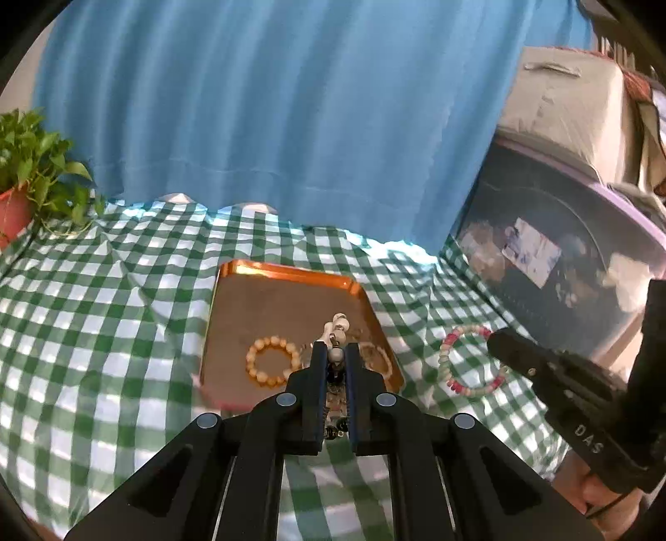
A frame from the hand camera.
Q1. ok so the spot at (173, 207) and the spot at (197, 142), which one is further away from the camera in this shot
Reply in plain English.
A1. I think the spot at (173, 207).

Q2. Checking: how far is the spot at (351, 169) from my camera right now? Reply in plain English.
A2. It's about 20.6 inches away.

Q3. What is the depth value of the spot at (502, 166)? Reply in plain English.
A3. 21.4 inches or so.

Q4. Depth of the spot at (524, 218) from the viewer? Reply in plain English.
A4. The depth is 19.5 inches.

